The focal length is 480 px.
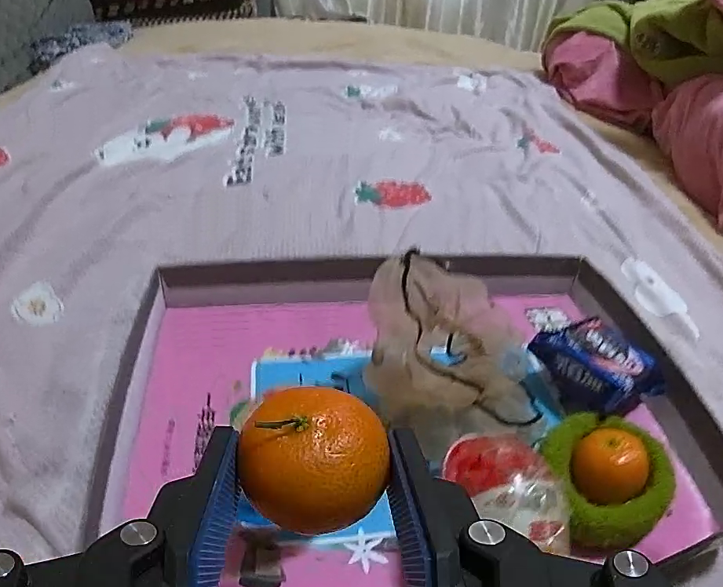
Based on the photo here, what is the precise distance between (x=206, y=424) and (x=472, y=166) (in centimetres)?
41.9

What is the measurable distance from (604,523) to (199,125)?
55.9 cm

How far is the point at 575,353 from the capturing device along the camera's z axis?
9.64 inches

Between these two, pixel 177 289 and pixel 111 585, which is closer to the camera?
pixel 111 585

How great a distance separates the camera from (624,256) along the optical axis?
0.402 metres

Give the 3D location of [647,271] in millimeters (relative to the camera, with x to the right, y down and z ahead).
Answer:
(265, -23, 392)

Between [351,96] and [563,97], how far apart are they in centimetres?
49.5

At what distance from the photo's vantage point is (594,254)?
40.5 centimetres

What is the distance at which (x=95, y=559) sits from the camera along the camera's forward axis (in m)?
0.060

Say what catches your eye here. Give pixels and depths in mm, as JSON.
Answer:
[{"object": "tray", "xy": [672, 359], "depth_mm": 249}]

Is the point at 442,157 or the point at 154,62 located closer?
the point at 442,157

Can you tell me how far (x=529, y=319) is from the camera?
316 millimetres

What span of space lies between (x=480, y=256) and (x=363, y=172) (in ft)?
0.644

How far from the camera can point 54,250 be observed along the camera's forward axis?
318 millimetres

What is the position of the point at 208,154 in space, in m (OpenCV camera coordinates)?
(-0.158, -0.147, 0.475)

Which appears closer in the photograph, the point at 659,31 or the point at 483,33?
the point at 659,31

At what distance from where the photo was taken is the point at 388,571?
0.173m

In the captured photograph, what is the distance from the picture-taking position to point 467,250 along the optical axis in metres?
0.391
